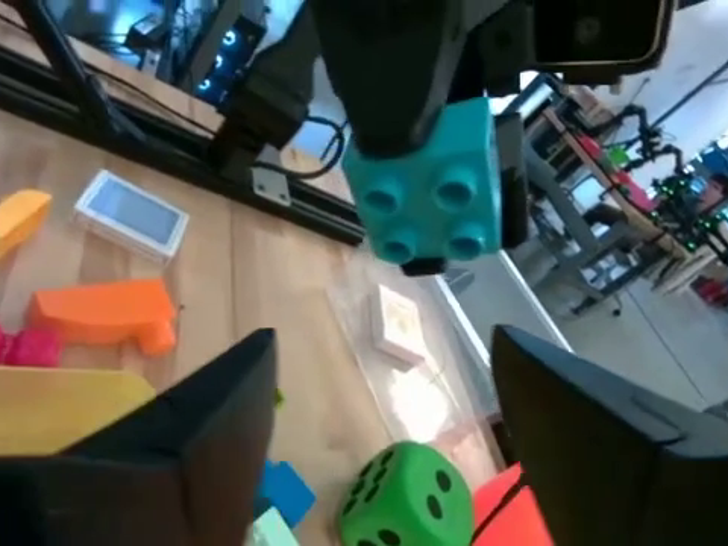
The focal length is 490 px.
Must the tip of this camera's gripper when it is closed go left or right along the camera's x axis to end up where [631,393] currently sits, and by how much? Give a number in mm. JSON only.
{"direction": "right", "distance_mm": 34}

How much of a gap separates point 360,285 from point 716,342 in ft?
15.605

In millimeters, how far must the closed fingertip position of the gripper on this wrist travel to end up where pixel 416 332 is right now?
515

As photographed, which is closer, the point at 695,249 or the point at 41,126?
the point at 41,126

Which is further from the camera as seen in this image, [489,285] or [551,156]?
[551,156]

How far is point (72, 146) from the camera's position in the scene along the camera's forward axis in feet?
1.563

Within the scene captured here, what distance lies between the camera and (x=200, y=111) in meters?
0.656

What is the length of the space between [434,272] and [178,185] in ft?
1.593

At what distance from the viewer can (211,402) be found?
0.071 m

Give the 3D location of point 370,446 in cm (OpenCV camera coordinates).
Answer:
(0.6, 16.9, 48.1)

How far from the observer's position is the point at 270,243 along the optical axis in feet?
1.918

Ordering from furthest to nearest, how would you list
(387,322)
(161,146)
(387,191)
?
(387,322), (161,146), (387,191)

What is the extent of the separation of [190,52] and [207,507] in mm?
1999

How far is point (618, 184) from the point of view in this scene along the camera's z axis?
3.344 metres

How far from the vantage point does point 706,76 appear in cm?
404.5

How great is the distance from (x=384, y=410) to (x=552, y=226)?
3430 millimetres

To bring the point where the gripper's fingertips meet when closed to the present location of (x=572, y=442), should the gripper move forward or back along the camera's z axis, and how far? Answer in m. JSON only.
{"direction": "back", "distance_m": 0.027}

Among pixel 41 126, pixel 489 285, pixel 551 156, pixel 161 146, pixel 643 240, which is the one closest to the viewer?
pixel 41 126

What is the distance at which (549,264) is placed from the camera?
3479 mm

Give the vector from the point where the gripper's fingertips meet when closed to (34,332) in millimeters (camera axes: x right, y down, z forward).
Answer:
(-219, 21, 199)

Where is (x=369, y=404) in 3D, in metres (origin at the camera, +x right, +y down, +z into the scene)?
(0.005, 0.137, 0.519)

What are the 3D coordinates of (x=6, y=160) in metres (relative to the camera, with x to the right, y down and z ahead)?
(-0.311, -0.098, 0.417)

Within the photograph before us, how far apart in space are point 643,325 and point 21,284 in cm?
429.4

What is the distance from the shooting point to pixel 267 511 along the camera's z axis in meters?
0.338

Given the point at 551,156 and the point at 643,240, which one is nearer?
the point at 643,240

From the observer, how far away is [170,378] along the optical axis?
38.9 cm

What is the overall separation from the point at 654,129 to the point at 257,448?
4858 mm
